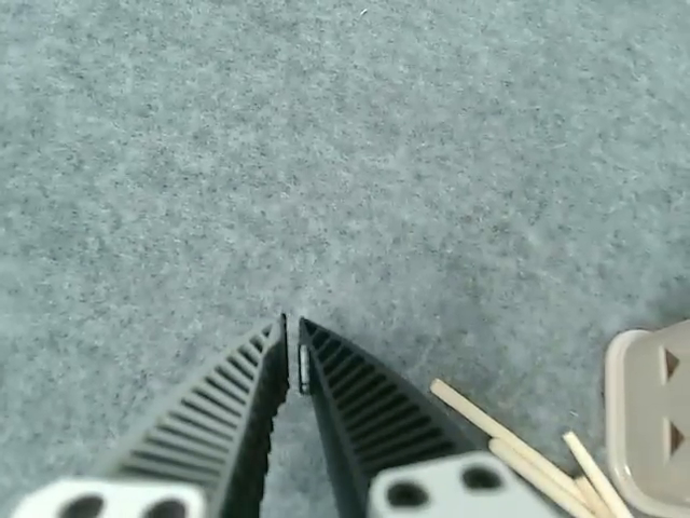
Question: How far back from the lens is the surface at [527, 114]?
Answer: Around 8.3 inches

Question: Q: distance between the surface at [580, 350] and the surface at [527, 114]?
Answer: Around 3.9 inches

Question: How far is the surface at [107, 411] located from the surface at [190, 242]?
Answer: Around 2.4 inches

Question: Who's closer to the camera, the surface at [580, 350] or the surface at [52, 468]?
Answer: The surface at [52, 468]

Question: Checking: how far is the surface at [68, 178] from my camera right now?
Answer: Around 6.7 inches

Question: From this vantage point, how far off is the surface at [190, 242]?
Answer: Around 6.8 inches

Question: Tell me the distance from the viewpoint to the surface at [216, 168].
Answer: Around 7.1 inches

